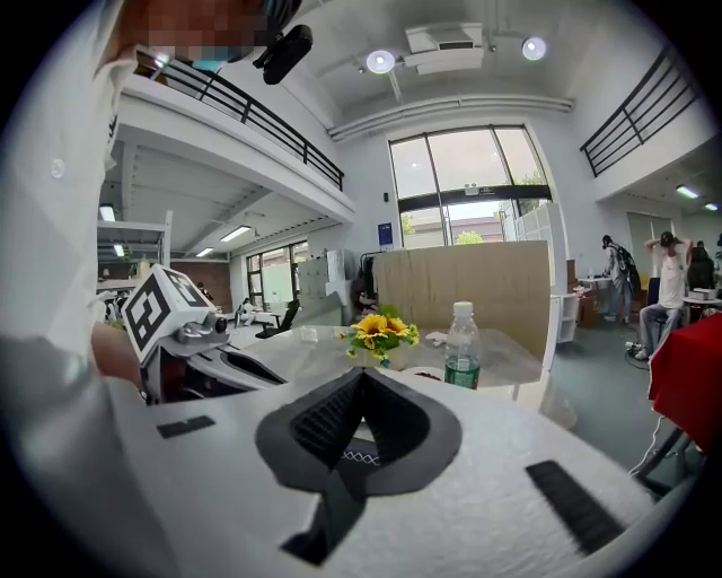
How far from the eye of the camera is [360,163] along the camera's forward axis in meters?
3.484

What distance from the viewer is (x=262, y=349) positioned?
2.339 ft

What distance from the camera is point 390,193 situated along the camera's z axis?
131.93 inches

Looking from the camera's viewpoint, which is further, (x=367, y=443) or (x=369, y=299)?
(x=369, y=299)

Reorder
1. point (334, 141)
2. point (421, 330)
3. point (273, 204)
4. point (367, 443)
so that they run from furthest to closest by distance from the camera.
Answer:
point (334, 141) > point (273, 204) > point (421, 330) > point (367, 443)

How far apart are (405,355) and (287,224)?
4.371 metres

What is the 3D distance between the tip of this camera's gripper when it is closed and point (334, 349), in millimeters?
649

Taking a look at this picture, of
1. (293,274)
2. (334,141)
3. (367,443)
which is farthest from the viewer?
(293,274)

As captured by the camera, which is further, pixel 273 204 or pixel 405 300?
pixel 273 204

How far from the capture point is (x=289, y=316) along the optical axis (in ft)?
9.732

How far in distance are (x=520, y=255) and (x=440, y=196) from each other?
312.8 centimetres

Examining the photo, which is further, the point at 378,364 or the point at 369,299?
the point at 369,299

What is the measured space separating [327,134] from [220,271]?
5.585m

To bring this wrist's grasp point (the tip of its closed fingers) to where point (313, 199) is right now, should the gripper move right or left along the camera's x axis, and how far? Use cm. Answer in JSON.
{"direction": "left", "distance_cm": 74.0}

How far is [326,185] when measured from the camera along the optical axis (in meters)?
2.587

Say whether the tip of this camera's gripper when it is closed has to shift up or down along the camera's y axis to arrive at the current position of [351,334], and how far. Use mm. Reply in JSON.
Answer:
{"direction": "down", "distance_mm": 102}

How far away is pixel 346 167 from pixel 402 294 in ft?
12.846

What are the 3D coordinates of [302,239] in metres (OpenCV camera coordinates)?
(-1.595, -1.203, 4.419)

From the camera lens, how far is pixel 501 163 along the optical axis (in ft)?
8.615

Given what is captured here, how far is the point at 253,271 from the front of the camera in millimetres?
5214

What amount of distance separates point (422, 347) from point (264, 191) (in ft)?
10.050

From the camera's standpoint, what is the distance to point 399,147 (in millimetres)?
3344

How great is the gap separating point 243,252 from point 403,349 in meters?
6.334

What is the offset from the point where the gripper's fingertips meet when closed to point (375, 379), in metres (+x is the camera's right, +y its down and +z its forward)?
(0.014, 0.001, -0.018)

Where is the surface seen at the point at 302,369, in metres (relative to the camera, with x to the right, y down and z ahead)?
(-0.201, 0.292, 0.531)

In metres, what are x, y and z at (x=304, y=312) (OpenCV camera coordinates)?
(-1.265, 0.611, 3.609)

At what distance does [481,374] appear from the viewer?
0.393 metres
